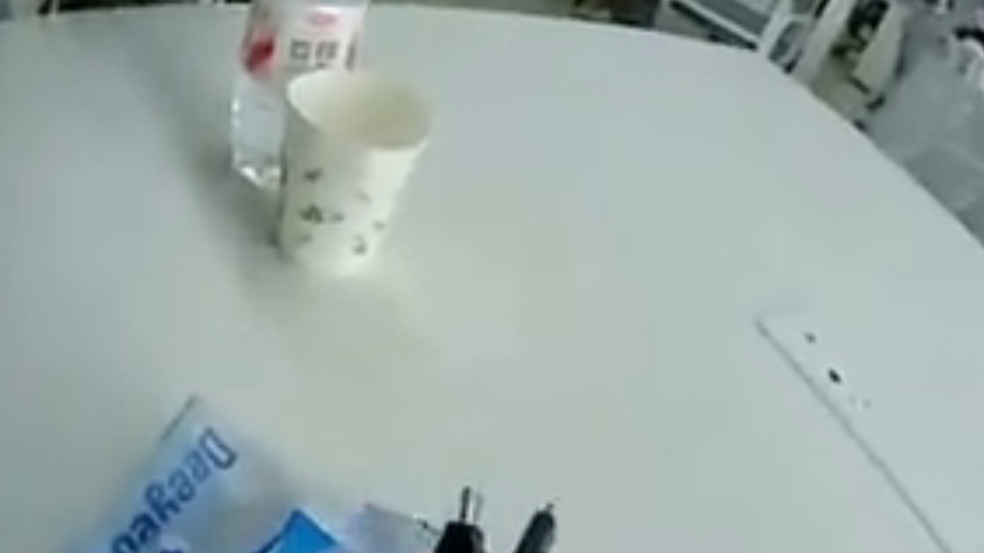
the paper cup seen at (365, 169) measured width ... 5.6cm.
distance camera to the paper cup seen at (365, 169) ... 31.0cm.
